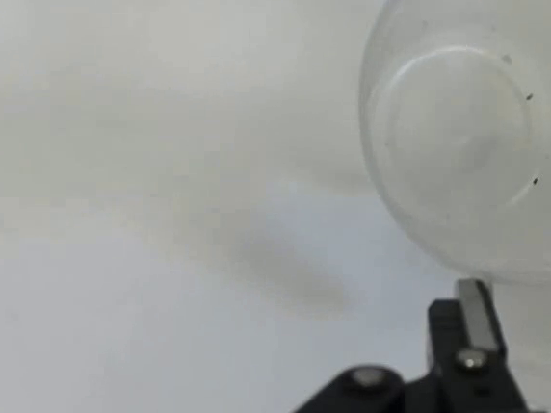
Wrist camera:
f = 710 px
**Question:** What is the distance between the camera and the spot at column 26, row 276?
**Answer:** 30.8 centimeters.

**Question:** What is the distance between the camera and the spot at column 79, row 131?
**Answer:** 31.1 centimeters.

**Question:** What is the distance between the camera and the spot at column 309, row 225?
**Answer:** 28.8 centimeters.

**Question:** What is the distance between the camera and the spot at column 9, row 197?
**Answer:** 31.3 centimeters.

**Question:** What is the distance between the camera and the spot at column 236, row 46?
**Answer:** 30.3 centimeters.

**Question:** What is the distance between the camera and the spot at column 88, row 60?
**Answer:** 31.3 centimeters.

